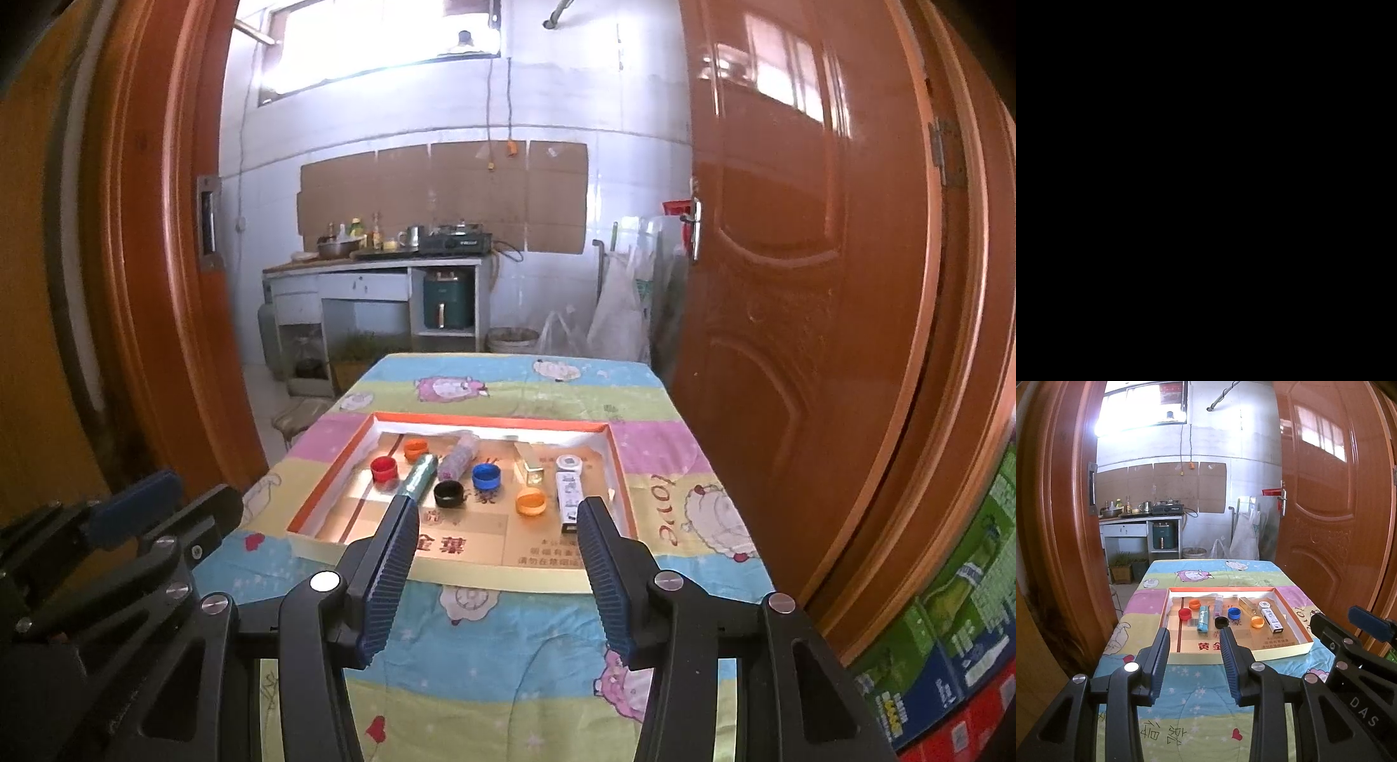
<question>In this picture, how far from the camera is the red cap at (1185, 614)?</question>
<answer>0.400 m</answer>
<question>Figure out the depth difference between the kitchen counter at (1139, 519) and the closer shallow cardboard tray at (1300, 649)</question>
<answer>1.342 m</answer>
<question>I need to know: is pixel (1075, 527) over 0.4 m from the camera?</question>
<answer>No</answer>
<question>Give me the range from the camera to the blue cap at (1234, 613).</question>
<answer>0.415 m</answer>
